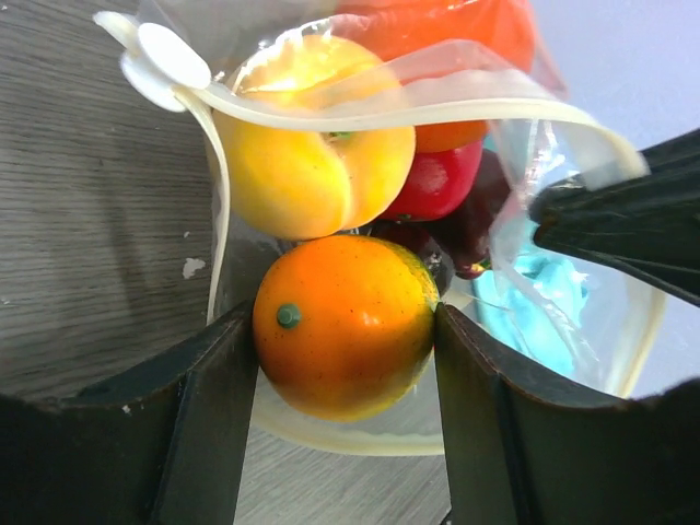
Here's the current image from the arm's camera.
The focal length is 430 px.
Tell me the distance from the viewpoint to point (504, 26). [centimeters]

13.5 cm.

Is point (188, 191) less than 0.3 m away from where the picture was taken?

Yes.

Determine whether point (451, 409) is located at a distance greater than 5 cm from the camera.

Yes.

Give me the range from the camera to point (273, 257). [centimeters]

19.4 cm.

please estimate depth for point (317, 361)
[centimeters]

11.4 cm.

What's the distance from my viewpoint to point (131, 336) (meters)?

0.143 m.

